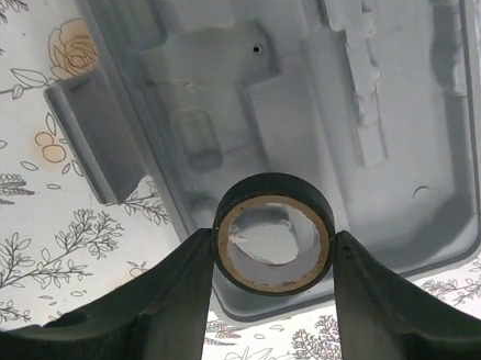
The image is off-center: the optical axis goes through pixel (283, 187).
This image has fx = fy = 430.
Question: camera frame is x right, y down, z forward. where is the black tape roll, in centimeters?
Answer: (-0.6, 0.2, 13.3)

